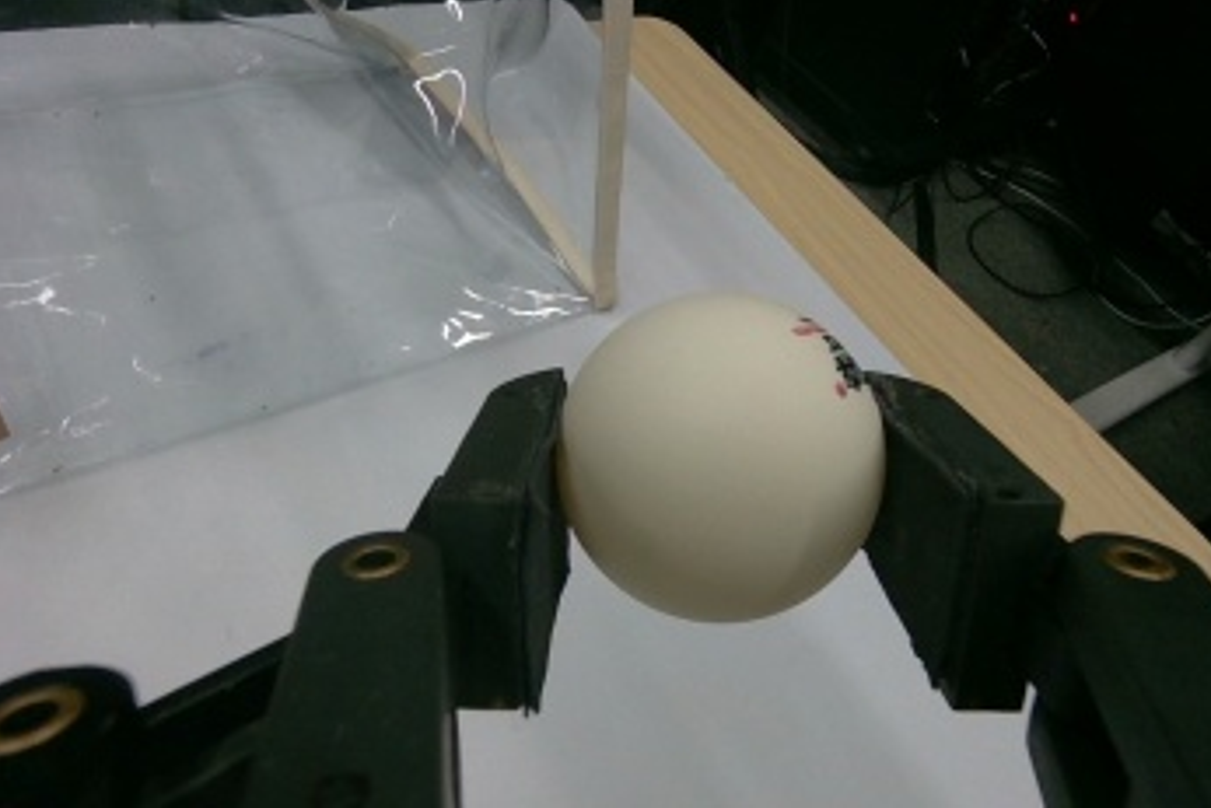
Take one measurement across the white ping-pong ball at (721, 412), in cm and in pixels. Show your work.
Physical size ≈ 3.7 cm
Opposite edges: (721, 295), (721, 620)
Size in the image = 620 - 295 = 325 px
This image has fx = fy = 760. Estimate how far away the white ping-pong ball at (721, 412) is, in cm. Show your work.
Distance = focal length * physical size / size in the image = 760 * 3.7 / 325 = 8.7 cm
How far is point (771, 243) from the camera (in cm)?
40.7
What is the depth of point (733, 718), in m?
0.247
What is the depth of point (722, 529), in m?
0.079
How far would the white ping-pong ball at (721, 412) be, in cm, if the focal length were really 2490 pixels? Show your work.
Distance = focal length * physical size / size in the image = 2490 * 3.7 / 325 = 28.3 cm
